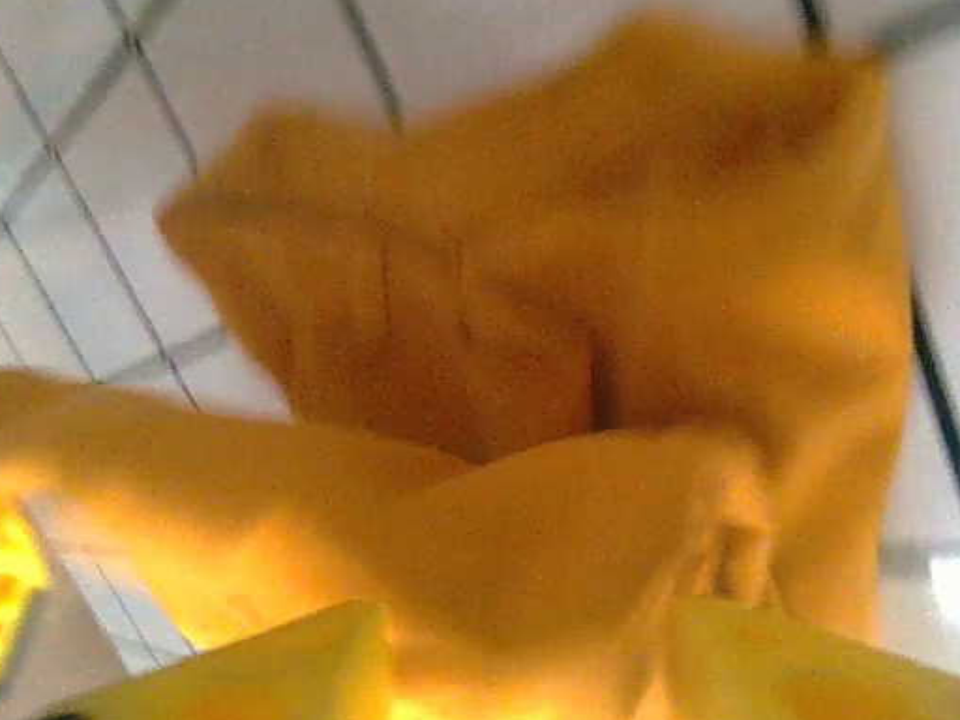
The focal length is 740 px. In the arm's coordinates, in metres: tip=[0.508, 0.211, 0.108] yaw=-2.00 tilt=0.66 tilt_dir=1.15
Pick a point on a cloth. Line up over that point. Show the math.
Cloth: at (580, 334)
Going straight down, the gripper lands at: (766, 387)
Error right in the picture: about -0.047 m
Error up in the picture: about -0.002 m
Picture right, in the arm's axes = (cos(yaw), sin(yaw)) = (cos(-2.00), sin(-2.00)) = (-0.416, -0.909)
Picture up, in the arm's axes = (-sin(yaw), cos(yaw)) = (0.909, -0.416)
Move = error right * picture right + error up * picture up = -0.047 * (-0.416, -0.909) + (-0.002) * (0.909, -0.416) = (0.018, 0.044) m
Goal = tip + move = (0.508, 0.211) + (0.018, 0.044) = (0.526, 0.255) m
Distance to move = sqrt(0.018^2 + 0.044^2) = 0.048 m
Lined up before moving (within 0.02 m)? 0.048 >= 0.02, so no
